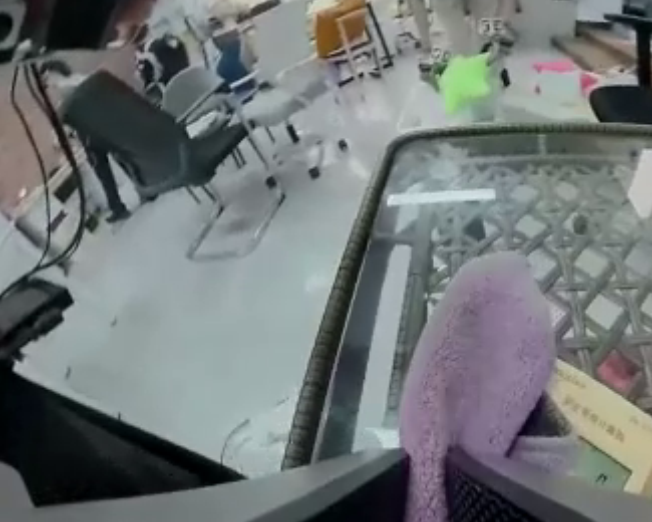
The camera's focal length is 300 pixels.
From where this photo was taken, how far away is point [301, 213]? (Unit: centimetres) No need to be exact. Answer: 159 centimetres
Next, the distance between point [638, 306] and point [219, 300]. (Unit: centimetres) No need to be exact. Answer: 148 centimetres
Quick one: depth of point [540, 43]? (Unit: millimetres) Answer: 2328 millimetres
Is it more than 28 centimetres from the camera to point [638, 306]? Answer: nope
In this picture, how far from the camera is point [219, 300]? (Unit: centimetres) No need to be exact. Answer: 143 centimetres
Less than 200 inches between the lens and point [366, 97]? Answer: yep
